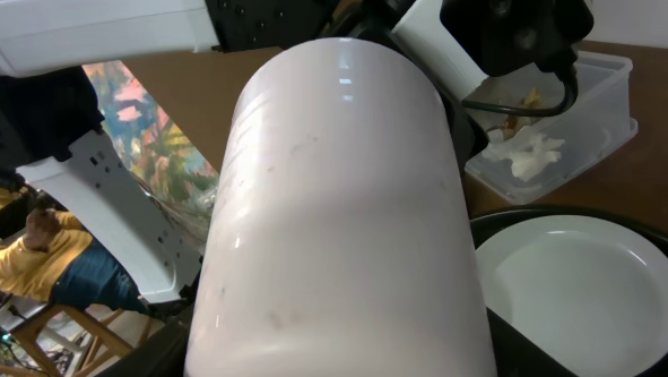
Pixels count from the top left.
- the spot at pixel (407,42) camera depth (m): 0.173
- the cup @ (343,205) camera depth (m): 0.070
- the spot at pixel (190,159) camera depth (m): 2.606
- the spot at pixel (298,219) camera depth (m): 0.070
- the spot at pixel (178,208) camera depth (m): 2.839
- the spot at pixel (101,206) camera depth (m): 0.355
